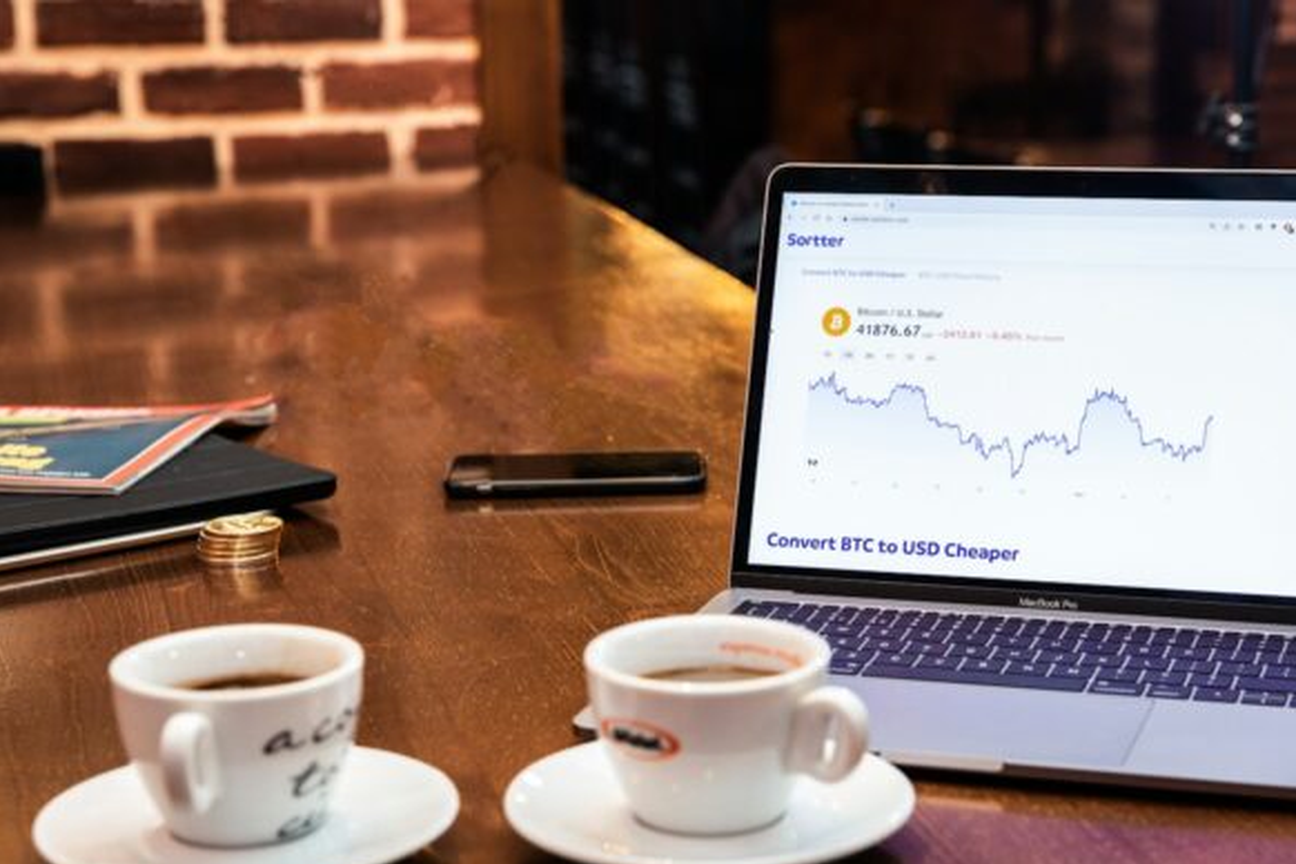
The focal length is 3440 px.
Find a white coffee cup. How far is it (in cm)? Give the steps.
Pixel: (720, 720)
Endpoints: (591, 704), (867, 735)
Size in pixels = sqrt((867 - 591)**2 + (735 - 704)**2) = 278 px
Real size ~ 10.2 cm
Distance from the camera = focal length * real size / size in pixels = 3440 * 10.2 / 278 = 126.2 cm
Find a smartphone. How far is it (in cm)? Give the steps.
Pixel: (575, 473)
Endpoints: (446, 479), (704, 470)
Size in pixels = sqrt((704 - 446)**2 + (479 - 470)**2) = 258 px
Real size ~ 13.7 cm
Distance from the camera = focal length * real size / size in pixels = 3440 * 13.7 / 258 = 182.7 cm
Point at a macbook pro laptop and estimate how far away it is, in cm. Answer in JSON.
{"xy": [1085, 466], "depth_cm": 154.2}
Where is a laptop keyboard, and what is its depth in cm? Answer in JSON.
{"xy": [1076, 655], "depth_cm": 147.7}
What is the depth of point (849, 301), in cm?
158.8
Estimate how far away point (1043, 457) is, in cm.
155.0
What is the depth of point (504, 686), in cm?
148.4
